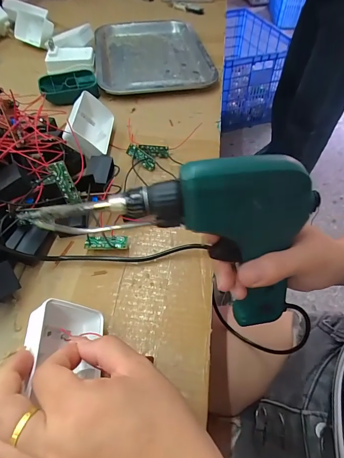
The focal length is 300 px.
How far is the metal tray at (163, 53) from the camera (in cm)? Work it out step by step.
Edge pixels: (95, 73), (214, 64)
Real span ≈ 23.5 cm
Apparent span = sqrt((214 - 95)^2 + (73 - 64)^2) = 119 px
Distance = focal length * real span / apparent span = 300 * 23.5 / 119 = 59.2 cm
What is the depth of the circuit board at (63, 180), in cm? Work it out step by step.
Edge pixels: (54, 162), (74, 204)
Real span ≈ 4.7 cm
Apparent span = sqrt((74 - 54)^2 + (204 - 162)^2) = 47 px
Distance = focal length * real span / apparent span = 300 * 4.7 / 47 = 30.0 cm
